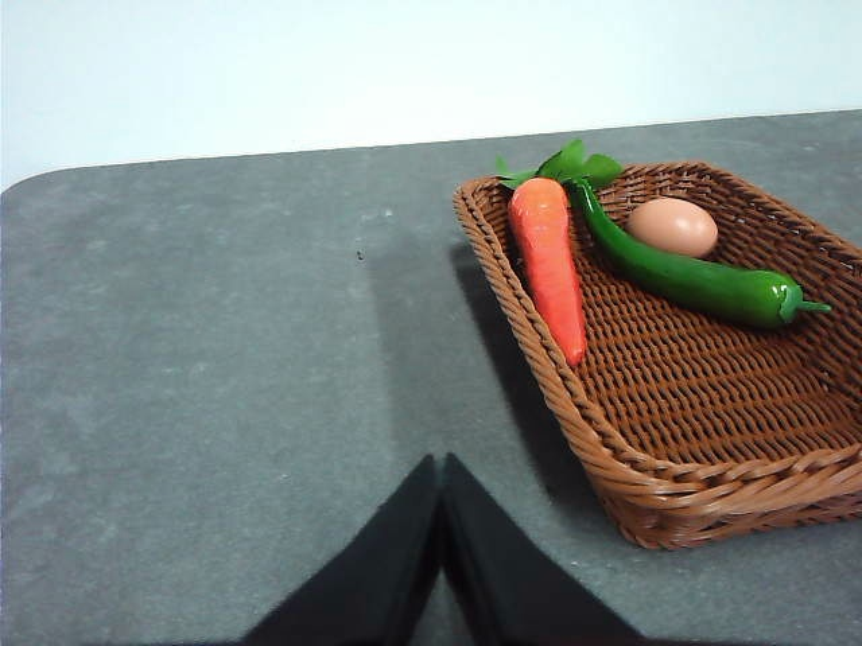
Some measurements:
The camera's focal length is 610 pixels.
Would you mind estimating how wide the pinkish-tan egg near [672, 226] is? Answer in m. 0.058 m
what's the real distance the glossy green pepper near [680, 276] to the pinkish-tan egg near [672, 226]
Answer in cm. Around 5.0 cm, point to point.
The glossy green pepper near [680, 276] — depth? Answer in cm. I'd say 37.1 cm.
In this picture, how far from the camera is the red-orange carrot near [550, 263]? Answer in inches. That's 14.1 in.
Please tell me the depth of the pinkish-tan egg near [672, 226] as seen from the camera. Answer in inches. The camera is 15.9 in from the pinkish-tan egg near [672, 226].
